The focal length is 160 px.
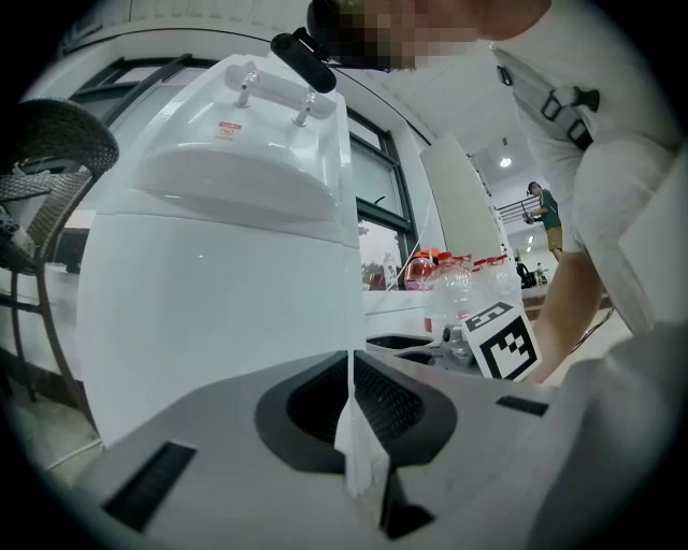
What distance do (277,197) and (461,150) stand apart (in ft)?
5.877

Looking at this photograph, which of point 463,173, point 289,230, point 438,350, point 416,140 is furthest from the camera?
point 416,140

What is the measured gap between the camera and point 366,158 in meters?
1.413

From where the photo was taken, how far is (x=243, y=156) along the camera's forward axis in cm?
9.9

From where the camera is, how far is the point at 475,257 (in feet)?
3.397

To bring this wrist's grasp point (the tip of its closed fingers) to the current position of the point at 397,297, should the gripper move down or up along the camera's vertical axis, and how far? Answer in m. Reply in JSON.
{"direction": "down", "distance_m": 0.066}

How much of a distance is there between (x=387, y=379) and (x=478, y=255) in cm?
136.9

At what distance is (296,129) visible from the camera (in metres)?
0.219

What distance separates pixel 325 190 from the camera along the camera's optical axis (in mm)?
155

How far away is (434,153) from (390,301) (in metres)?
1.620

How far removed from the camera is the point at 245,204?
0.386 feet

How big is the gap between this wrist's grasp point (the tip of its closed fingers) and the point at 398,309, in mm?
640

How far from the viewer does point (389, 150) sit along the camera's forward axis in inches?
69.72

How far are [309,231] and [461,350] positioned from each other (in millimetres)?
198

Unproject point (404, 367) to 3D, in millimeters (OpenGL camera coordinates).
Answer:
(31, -52, -76)

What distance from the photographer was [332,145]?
0.773 ft

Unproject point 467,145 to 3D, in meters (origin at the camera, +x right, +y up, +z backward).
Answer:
(1.971, 2.063, -1.873)

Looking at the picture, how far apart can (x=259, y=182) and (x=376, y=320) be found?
594 mm

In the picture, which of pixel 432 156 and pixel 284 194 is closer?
pixel 284 194

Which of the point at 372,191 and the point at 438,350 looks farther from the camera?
the point at 372,191

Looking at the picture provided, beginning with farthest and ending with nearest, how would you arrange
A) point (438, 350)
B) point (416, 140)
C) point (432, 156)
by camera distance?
point (416, 140) → point (432, 156) → point (438, 350)

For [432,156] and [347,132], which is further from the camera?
[432,156]

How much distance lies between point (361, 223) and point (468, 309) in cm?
94.7

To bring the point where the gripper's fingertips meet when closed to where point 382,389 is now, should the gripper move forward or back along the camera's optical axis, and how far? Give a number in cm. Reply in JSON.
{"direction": "back", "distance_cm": 3.7}

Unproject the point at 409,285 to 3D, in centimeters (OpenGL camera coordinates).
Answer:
(43.5, -10.0, -108.6)

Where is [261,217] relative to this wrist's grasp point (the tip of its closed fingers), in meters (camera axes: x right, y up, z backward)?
(-0.084, 0.101, -0.021)

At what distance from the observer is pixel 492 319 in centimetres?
12.0
